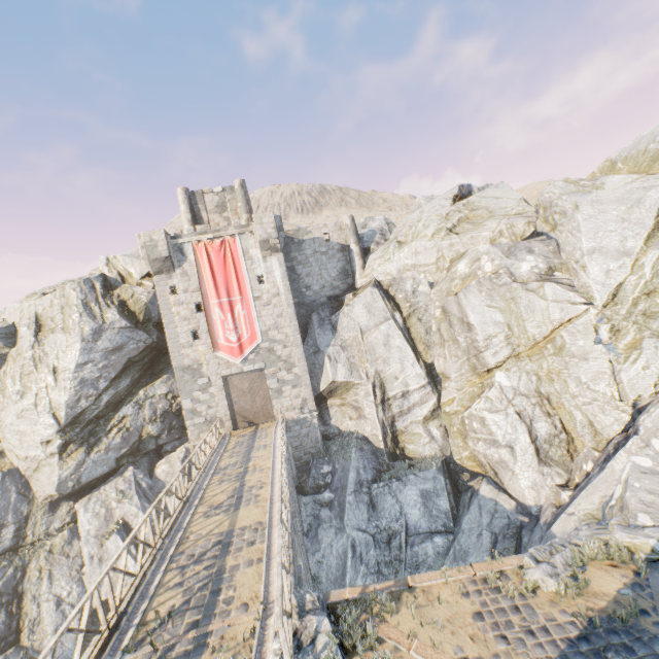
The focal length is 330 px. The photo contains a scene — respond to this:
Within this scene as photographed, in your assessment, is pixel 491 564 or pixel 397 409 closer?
pixel 491 564

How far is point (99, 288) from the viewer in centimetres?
2402

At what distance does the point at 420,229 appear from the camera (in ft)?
84.0

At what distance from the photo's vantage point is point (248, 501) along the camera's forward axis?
12.5m

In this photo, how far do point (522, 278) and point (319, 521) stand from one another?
18711mm

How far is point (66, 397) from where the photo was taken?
2108 cm

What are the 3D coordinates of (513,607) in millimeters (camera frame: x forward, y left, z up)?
(6324, -3528, -5326)

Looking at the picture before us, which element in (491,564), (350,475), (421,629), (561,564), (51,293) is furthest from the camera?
(51,293)

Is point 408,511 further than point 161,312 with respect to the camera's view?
No

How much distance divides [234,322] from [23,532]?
18.1 meters

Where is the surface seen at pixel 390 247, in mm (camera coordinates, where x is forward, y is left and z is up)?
(26297, -4890, 6533)

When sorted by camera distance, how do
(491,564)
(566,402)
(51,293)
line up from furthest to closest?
(51,293) → (566,402) → (491,564)

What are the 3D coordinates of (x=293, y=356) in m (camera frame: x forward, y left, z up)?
(24.02, 2.59, -1.99)

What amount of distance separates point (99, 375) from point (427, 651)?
2384cm

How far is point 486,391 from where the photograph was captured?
1848 cm

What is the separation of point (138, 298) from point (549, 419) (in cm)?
2725

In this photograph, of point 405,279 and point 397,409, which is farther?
point 405,279

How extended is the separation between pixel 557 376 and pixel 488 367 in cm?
327

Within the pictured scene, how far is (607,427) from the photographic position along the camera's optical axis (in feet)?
46.6

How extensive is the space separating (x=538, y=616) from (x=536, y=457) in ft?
38.1

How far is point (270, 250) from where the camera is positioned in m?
23.8

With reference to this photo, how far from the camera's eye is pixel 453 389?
20859 mm

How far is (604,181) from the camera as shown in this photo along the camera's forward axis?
1739 centimetres
